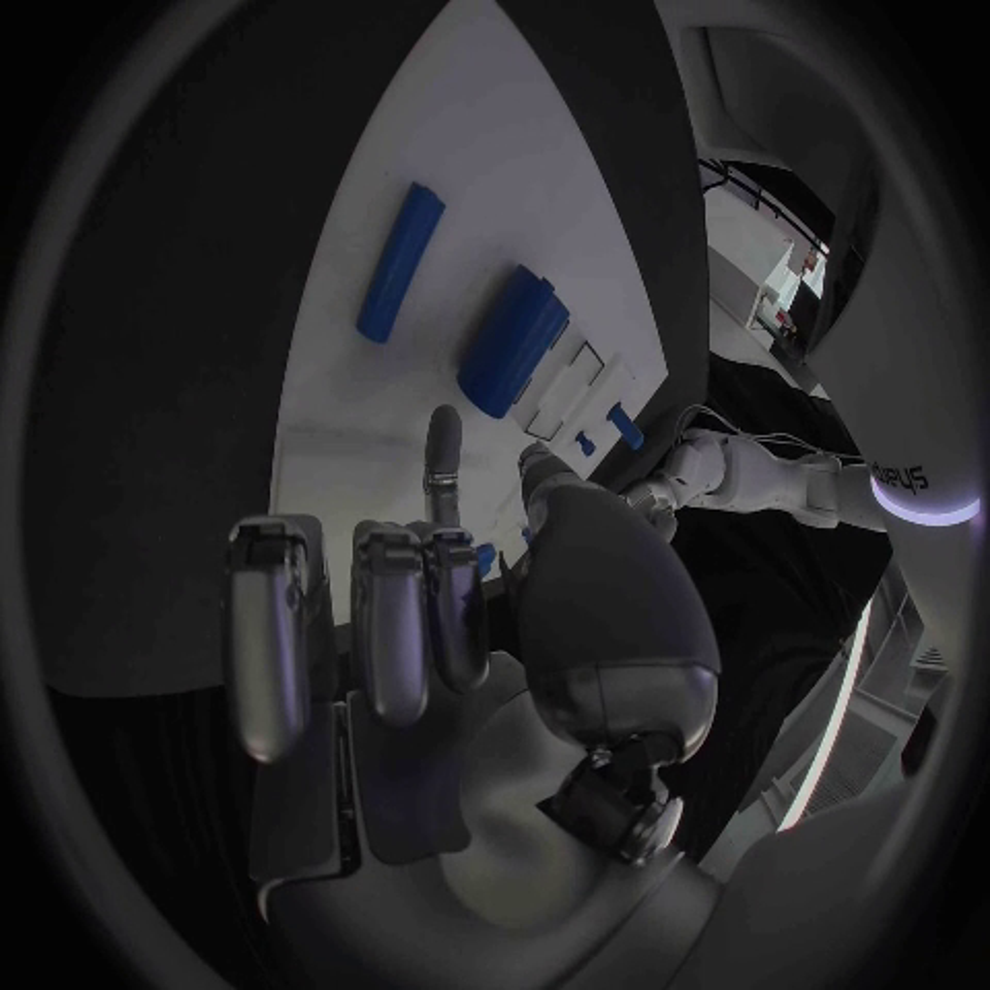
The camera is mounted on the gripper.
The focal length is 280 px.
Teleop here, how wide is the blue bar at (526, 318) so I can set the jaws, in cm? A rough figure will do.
Just about 3 cm.
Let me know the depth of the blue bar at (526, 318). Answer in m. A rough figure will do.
I'd estimate 0.12 m.
